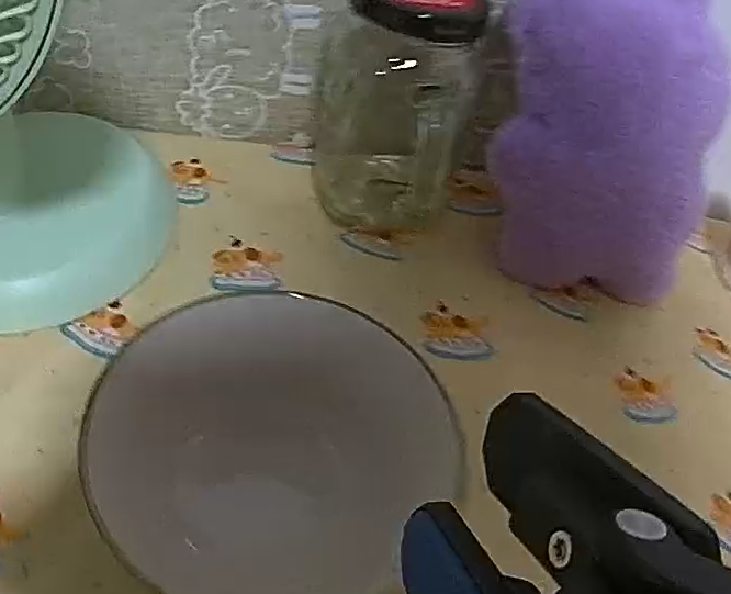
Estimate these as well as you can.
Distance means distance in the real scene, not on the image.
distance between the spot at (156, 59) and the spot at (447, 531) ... 370 millimetres
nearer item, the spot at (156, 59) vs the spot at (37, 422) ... the spot at (37, 422)
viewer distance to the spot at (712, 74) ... 324 millimetres
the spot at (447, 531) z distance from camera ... 99 millimetres
